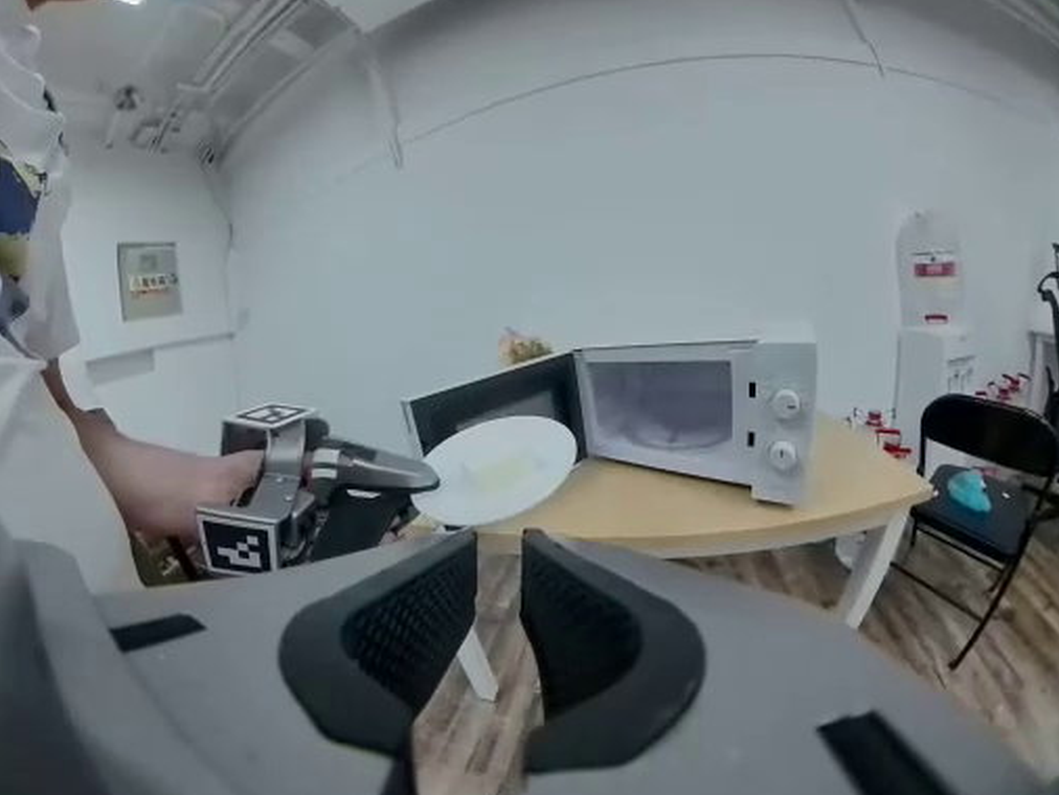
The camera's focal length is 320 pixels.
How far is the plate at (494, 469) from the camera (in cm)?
27.4
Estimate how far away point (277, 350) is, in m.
1.93
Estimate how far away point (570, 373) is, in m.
0.62
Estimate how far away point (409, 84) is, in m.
1.41
